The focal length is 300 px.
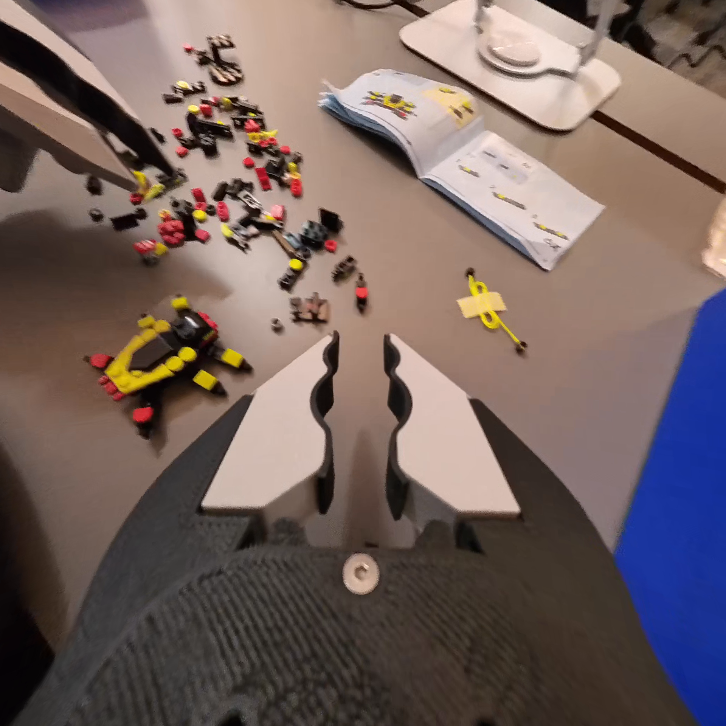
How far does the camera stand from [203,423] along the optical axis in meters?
0.177

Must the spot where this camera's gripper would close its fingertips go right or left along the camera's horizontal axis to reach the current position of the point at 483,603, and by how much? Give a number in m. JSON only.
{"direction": "right", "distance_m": 0.018}

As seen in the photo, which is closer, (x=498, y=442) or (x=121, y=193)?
(x=498, y=442)

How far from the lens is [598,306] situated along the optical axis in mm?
234

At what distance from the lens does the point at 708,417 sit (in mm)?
168

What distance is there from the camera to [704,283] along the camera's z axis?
9.91 inches

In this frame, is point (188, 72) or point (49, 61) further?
point (188, 72)

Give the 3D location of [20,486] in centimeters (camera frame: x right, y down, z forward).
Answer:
(-17.8, 6.4, 15.8)

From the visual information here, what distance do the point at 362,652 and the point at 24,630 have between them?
194 mm

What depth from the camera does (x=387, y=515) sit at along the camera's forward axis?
0.168m

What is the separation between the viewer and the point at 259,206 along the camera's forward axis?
0.761ft

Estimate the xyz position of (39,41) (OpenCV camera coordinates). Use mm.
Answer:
(-155, -154, 145)

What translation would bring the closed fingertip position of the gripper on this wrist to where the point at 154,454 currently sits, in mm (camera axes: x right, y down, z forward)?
(-116, 65, 16)

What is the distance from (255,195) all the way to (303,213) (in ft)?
0.139

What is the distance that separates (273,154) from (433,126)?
0.469 ft

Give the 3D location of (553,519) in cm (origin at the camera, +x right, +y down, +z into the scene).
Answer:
(3.8, 3.2, 6.2)

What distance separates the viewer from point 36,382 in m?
0.177

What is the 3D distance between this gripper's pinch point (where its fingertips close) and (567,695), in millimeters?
130

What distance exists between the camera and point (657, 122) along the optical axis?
0.334 m

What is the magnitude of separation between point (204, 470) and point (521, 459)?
76mm

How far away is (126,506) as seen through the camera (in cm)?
15.9

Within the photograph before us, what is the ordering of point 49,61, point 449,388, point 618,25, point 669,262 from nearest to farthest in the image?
point 449,388, point 49,61, point 669,262, point 618,25

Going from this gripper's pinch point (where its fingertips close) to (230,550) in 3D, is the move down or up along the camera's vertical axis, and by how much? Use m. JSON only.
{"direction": "down", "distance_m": 0.049}

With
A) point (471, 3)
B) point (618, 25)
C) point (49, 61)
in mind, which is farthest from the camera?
point (618, 25)

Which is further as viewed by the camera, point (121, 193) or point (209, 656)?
point (121, 193)

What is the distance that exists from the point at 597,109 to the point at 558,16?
19.4 centimetres

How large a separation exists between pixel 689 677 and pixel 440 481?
13.5cm
